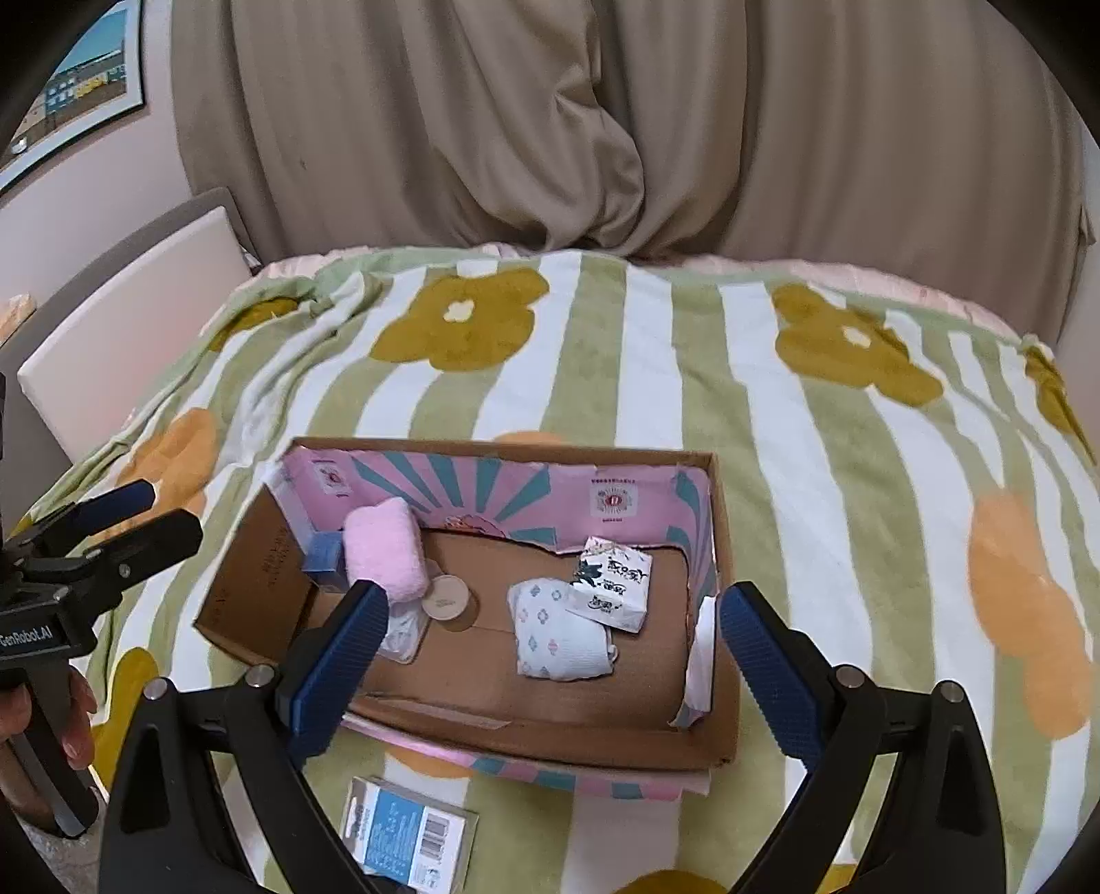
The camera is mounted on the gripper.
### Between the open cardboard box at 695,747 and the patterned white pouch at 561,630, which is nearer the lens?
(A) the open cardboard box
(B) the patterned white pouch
A

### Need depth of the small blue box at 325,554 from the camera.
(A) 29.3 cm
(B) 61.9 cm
A

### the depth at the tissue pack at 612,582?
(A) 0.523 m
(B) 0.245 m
B

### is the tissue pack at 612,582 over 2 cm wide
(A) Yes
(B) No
A

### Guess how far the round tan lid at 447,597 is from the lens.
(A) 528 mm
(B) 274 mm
B

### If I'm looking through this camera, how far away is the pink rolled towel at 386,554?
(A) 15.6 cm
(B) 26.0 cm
B

